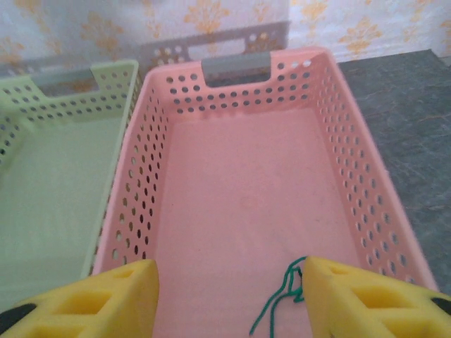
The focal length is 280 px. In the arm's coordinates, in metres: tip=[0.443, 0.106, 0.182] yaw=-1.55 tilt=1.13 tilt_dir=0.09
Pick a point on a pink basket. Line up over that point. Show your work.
Pink basket: pixel (246, 179)
Going straight down, the gripper lands at: (256, 333)
Offset right in the image ≈ -0.001 m
Offset up in the image ≈ 0.150 m
Image right, in the arm's axes = (cos(yaw), sin(yaw)) = (cos(-1.55), sin(-1.55)) = (0.021, -1.000)
Image up, in the arm's axes = (-sin(yaw), cos(yaw)) = (1.000, 0.021)
Move = offset right × image right + offset up × image up = -0.001 × (0.021, -1.000) + 0.150 × (1.000, 0.021) = (0.150, 0.004) m
Target = tip + move = (0.443, 0.106) + (0.150, 0.004) = (0.593, 0.110) m
Length of the move = √(0.150² + 0.004²) = 0.150 m
Already lined up (within 0.02 m)? 0.150 ≥ 0.02, so no
